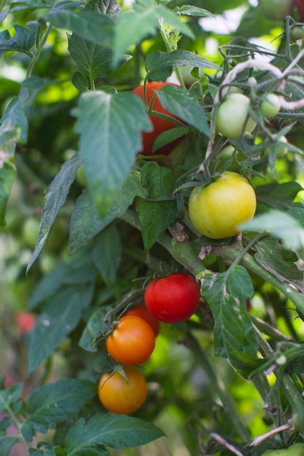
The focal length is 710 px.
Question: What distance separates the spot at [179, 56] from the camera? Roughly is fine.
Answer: Around 63 cm.

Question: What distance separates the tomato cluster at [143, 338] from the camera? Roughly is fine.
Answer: Around 68 cm.

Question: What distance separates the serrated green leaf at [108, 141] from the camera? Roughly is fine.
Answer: Around 53 cm.

